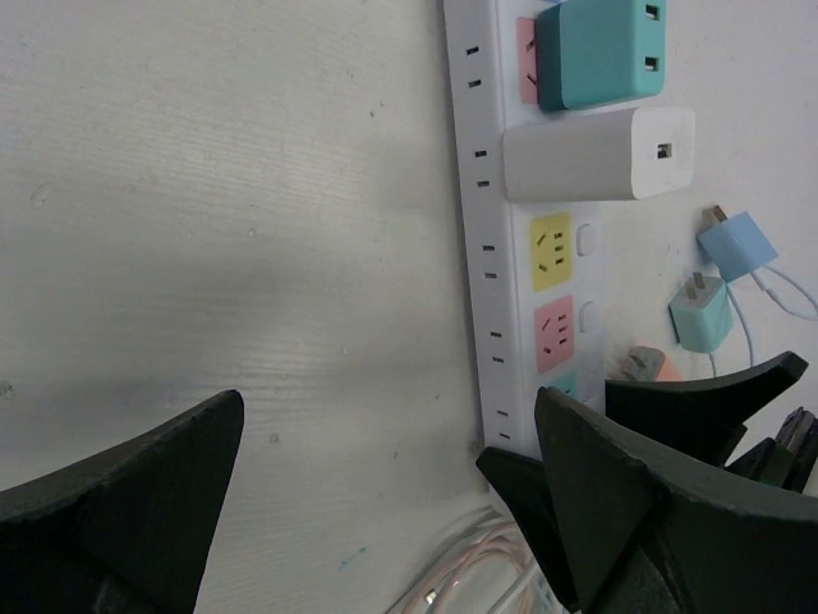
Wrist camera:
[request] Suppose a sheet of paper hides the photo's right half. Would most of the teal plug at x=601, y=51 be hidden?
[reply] yes
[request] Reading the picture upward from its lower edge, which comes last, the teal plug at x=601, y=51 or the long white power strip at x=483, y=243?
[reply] the teal plug
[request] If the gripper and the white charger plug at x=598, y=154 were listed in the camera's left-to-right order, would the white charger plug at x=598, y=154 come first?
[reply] no
